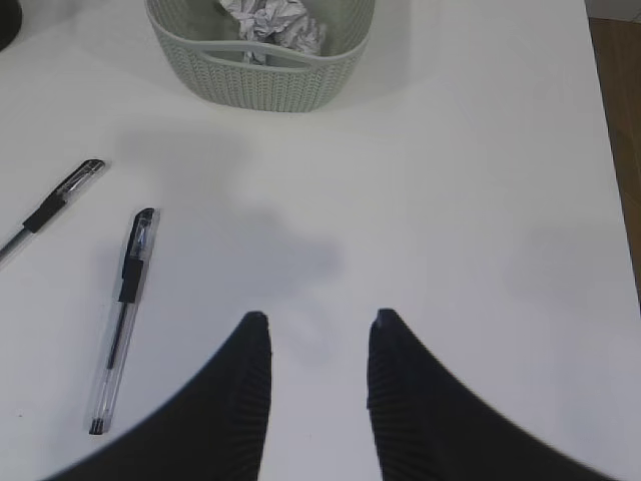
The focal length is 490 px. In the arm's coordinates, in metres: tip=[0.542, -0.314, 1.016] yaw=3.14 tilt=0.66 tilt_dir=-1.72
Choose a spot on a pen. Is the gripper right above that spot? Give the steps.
Pen: pixel (122, 316)
Spot straight below the gripper: (275, 332)
Error right in the picture ≈ -0.103 m
Error up in the picture ≈ 0.013 m
Picture right, in the arm's axes = (cos(yaw), sin(yaw)) = (cos(3.14), sin(3.14)) = (-1.000, 0.002)
Picture up, in the arm's axes = (-sin(yaw), cos(yaw)) = (-0.002, -1.000)
Move = error right × picture right + error up × picture up = -0.103 × (-1.000, 0.002) + 0.013 × (-0.002, -1.000) = (0.103, -0.013) m
Target = tip + move = (0.542, -0.314) + (0.103, -0.013) = (0.645, -0.327) m
Length of the move = √(0.103² + (-0.013)²) = 0.104 m
Lined up (within 0.02 m)? 0.104 ≥ 0.02, so no
